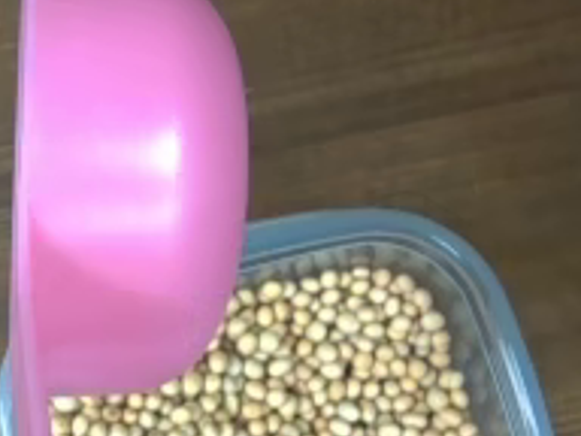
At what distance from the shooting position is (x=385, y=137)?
1.304 ft

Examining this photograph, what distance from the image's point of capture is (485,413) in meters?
0.322

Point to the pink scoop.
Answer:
(131, 165)

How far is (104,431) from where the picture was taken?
0.986 ft

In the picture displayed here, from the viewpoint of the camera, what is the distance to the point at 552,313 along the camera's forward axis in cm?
38.5

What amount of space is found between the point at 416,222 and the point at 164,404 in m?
0.096

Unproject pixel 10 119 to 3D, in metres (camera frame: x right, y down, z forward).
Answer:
(-0.113, -0.040, 0.388)

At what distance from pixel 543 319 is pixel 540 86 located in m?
0.090

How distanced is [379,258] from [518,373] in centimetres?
5.5

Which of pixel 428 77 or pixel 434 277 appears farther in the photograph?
pixel 428 77

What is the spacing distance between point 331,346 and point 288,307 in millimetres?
19

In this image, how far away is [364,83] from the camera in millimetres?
403

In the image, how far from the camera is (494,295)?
1.008 feet

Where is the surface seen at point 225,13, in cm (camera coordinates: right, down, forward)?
(-2.8, -8.3, 40.6)

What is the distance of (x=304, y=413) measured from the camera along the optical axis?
0.329m

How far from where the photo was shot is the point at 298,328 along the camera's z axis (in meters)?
0.333
